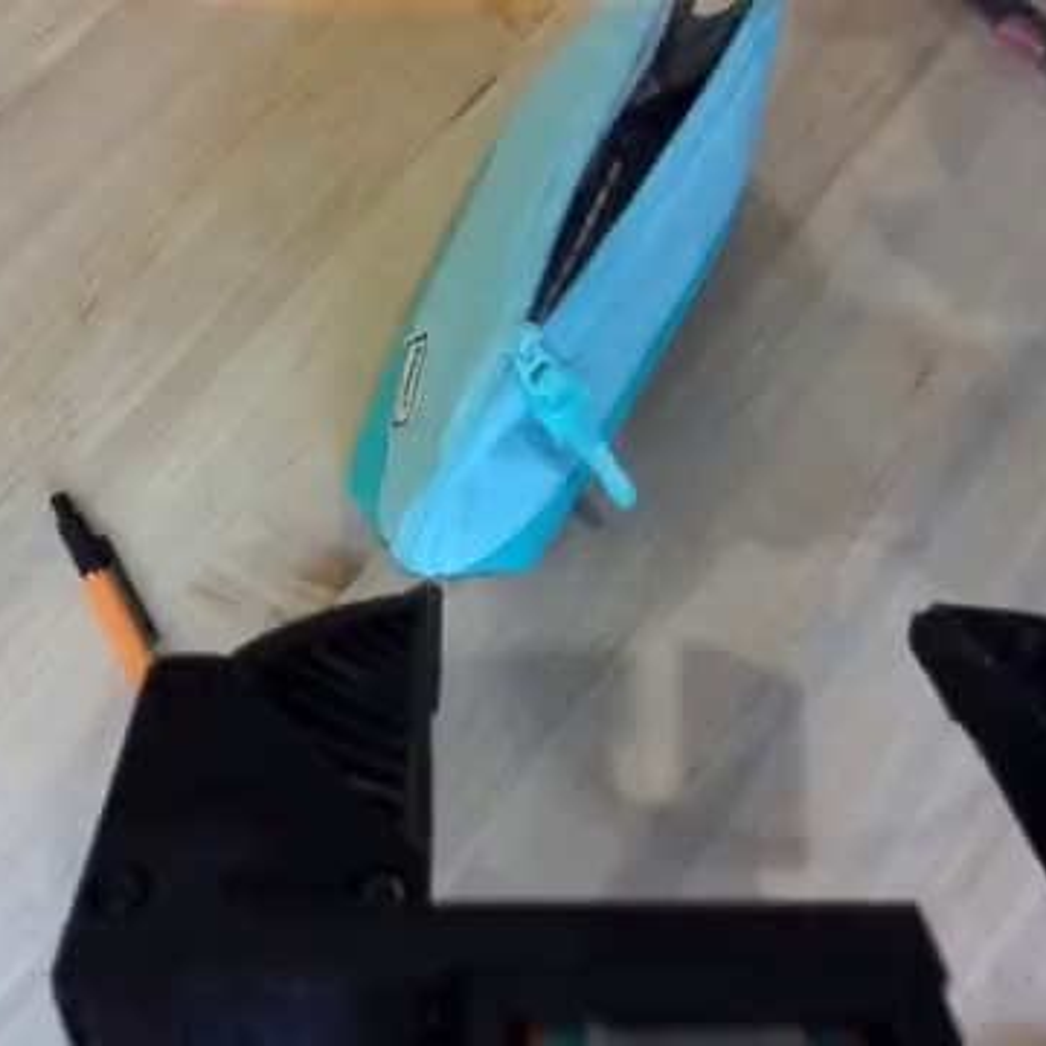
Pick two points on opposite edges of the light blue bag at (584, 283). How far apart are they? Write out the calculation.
True span ≈ 8.6 cm
Edge pixels: (448, 236), (679, 316)
Span in the image = √((679 - 448)² + (316 - 236)²) = 244 px
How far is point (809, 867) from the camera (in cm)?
37.9
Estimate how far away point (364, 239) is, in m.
0.42
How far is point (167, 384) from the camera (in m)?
0.40
